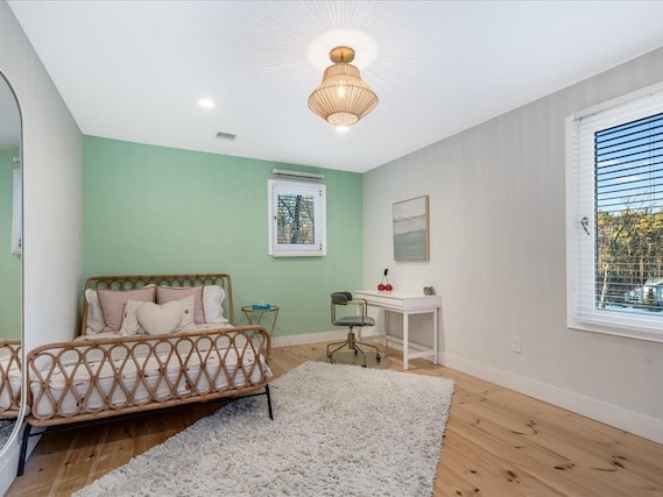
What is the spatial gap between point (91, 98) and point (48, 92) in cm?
40

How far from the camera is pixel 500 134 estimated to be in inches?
126

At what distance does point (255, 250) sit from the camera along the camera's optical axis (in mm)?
4447

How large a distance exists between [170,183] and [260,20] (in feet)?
8.45

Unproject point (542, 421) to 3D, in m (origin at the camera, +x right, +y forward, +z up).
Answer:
(1.41, 2.46, -1.16)

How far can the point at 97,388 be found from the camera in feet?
6.52

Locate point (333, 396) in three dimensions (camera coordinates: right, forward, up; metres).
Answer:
(0.02, 2.87, -1.16)

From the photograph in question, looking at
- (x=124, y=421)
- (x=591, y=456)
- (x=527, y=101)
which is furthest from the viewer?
(x=527, y=101)

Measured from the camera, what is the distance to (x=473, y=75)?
2.49 metres

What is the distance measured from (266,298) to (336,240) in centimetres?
124

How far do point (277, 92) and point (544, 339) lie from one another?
9.08 ft

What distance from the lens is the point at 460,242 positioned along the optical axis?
3.60 metres

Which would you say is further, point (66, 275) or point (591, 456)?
point (66, 275)

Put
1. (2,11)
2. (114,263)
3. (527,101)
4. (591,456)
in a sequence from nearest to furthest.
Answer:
(2,11) < (591,456) < (527,101) < (114,263)

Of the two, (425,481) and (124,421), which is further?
(124,421)

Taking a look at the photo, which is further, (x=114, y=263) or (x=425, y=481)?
(x=114, y=263)

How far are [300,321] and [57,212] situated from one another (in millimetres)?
2858

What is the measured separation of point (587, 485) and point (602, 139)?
2.15m

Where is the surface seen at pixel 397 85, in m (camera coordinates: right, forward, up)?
(0.48, 2.62, 1.17)

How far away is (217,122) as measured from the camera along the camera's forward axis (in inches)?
131

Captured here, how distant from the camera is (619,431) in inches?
91.3

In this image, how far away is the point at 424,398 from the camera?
111 inches

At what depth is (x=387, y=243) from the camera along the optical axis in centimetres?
470
